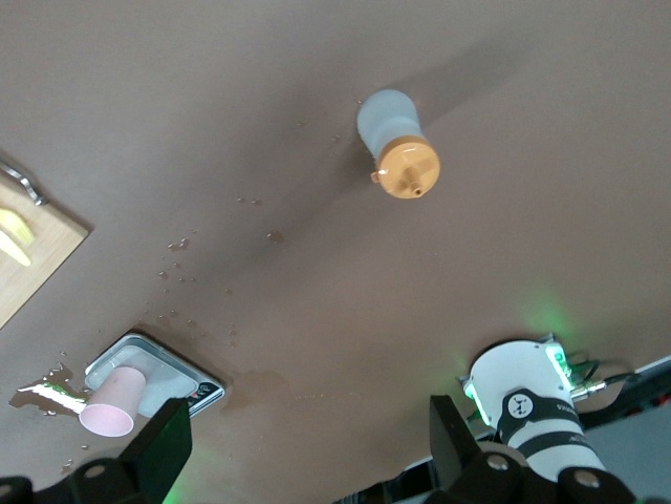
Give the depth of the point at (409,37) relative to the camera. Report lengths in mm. Roughly 436 mm from the viewpoint.
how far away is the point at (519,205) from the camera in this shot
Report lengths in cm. 56 cm.
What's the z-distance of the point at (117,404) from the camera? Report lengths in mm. It's about 587 mm away.
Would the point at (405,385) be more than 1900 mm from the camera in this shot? nope
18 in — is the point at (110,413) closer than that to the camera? nope
